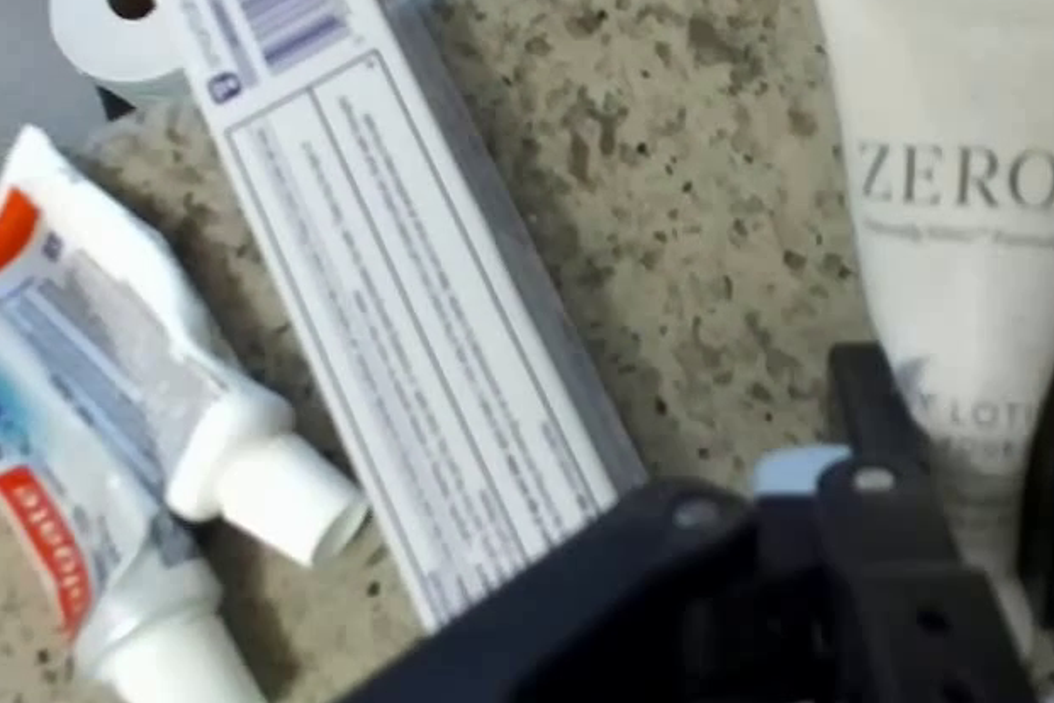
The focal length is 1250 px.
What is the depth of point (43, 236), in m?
0.227
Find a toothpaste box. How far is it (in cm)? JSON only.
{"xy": [484, 435], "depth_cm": 18.8}
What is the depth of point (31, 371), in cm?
20.7
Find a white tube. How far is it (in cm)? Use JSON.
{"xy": [68, 257], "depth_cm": 22.4}
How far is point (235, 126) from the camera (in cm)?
20.5
